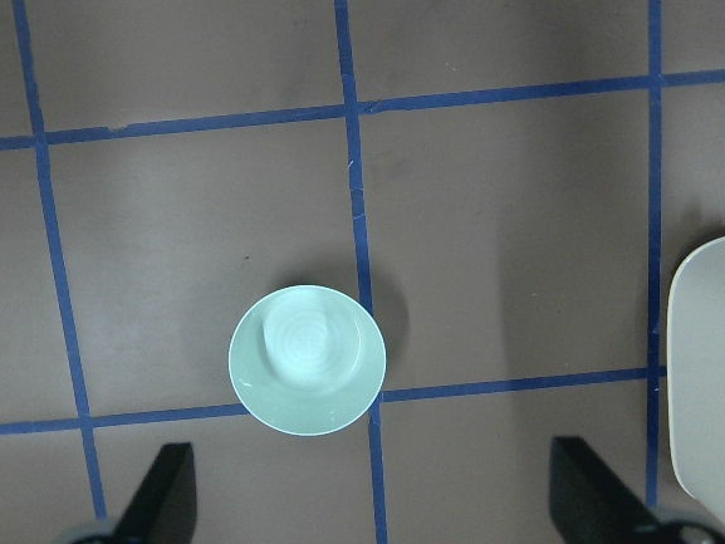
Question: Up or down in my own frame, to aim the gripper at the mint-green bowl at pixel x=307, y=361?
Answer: Down.

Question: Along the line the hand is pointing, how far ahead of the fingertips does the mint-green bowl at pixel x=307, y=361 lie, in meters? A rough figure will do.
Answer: Approximately 0.32 meters.

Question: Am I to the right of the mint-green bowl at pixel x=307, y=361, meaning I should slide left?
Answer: Yes.

